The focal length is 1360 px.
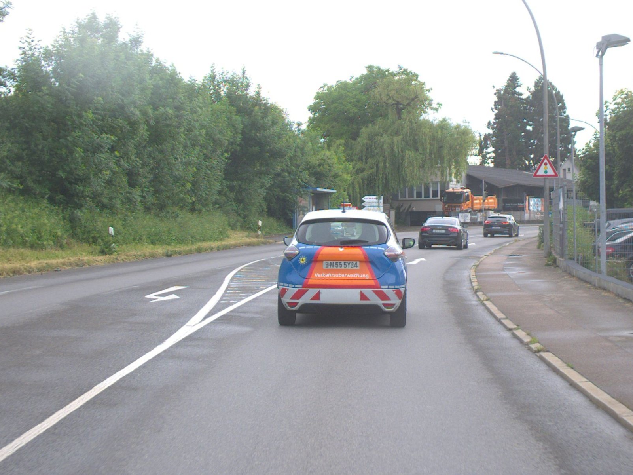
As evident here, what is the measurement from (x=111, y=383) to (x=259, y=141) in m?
63.1

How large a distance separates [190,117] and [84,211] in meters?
13.5

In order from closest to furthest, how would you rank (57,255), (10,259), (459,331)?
(459,331) → (10,259) → (57,255)

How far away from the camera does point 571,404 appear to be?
35.6ft

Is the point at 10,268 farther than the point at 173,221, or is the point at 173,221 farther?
the point at 173,221

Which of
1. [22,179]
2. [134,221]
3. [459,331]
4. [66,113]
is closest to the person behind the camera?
[459,331]

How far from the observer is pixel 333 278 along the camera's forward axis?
1697 cm

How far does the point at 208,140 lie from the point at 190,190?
2.78 m

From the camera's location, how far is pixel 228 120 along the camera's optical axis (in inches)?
2758

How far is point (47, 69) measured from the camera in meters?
42.7

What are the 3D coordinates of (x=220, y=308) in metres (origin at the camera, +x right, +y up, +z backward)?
(-1.44, -1.06, -20.33)

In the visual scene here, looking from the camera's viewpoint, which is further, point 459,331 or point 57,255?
point 57,255

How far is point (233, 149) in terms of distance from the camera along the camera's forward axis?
70079mm

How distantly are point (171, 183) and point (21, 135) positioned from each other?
47.0ft

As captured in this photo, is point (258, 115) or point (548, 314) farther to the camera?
point (258, 115)

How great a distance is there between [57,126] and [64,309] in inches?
958

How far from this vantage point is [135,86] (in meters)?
48.7

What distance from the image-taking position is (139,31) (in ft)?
194

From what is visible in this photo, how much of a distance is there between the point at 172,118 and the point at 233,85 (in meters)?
20.3

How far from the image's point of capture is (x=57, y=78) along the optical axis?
43102mm

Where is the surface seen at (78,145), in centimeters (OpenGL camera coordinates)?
(-759, 292, -4328)

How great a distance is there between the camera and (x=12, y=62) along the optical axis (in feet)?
132

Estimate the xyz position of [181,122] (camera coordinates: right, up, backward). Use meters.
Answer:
(-5.44, 4.60, -54.77)
